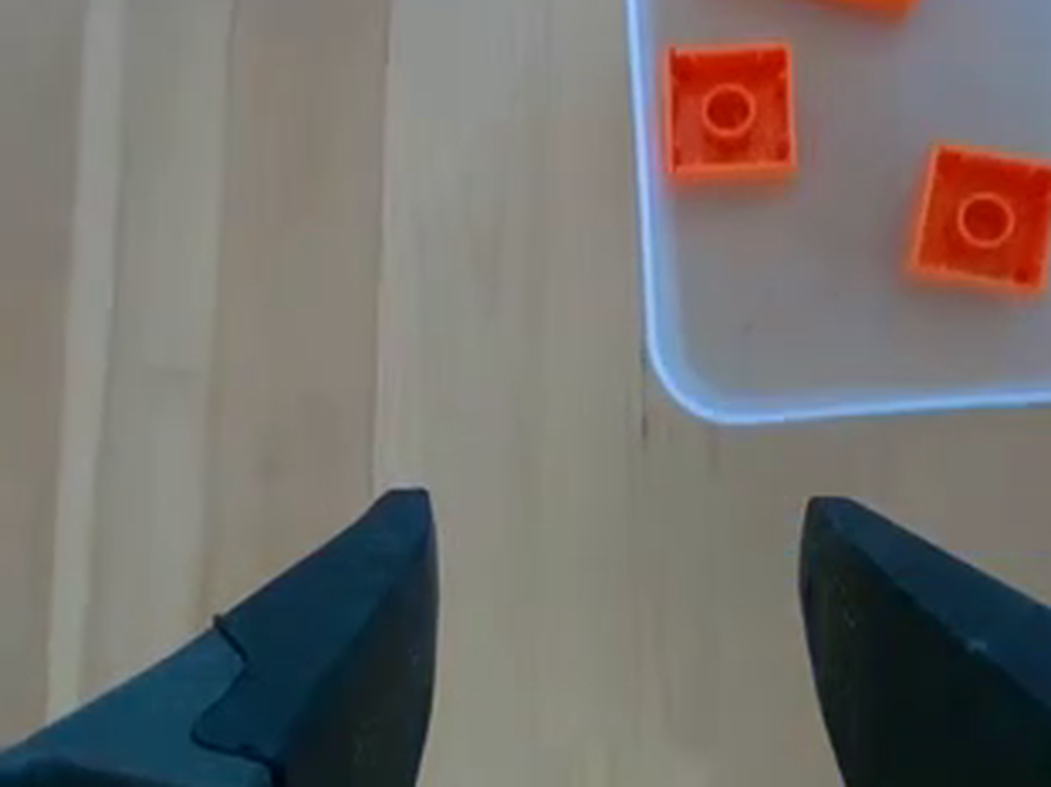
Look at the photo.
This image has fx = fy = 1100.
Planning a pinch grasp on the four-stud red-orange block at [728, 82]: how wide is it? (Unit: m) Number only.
0.033
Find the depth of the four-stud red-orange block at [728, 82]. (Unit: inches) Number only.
11.4
